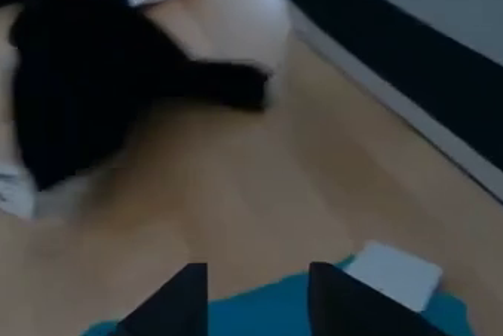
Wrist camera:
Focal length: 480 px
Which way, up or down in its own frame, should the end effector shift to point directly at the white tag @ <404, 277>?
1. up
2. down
2. down
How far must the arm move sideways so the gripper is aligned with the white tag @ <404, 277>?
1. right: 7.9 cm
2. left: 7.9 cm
1. right: 7.9 cm
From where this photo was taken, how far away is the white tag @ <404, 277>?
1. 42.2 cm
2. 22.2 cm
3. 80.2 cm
2. 22.2 cm
